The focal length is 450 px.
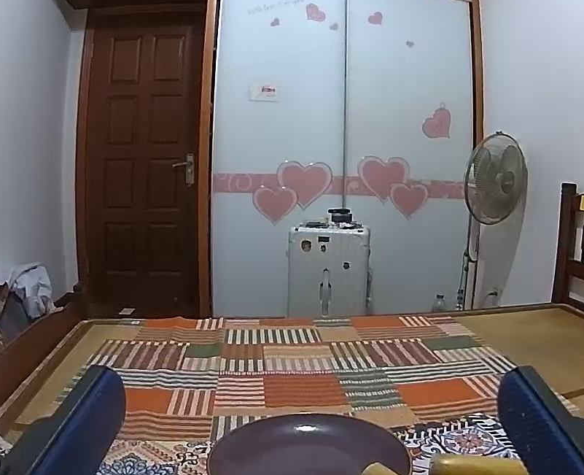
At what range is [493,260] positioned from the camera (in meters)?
2.170

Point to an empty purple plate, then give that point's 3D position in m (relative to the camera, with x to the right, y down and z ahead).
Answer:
(308,468), at (0.015, 0.229, 0.403)

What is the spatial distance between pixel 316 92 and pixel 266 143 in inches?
14.91

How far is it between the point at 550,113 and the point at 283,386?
1.686 m

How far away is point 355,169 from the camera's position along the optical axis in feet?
7.684

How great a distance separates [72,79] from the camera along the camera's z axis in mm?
2638

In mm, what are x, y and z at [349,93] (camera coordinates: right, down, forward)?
(302, -771, 2295)

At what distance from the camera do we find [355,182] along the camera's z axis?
234.9 centimetres

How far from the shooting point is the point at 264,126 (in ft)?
7.468

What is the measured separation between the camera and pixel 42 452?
0.077 metres

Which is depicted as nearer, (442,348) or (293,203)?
(442,348)

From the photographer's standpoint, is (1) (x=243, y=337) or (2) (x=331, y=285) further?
(2) (x=331, y=285)

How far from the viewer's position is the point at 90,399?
0.324 ft

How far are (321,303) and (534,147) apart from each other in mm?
1270

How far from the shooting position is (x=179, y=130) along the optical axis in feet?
9.043

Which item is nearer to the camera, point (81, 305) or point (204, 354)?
point (204, 354)

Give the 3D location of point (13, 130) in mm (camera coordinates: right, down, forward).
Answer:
(-1443, -548, 1948)

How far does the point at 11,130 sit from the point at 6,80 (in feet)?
0.869
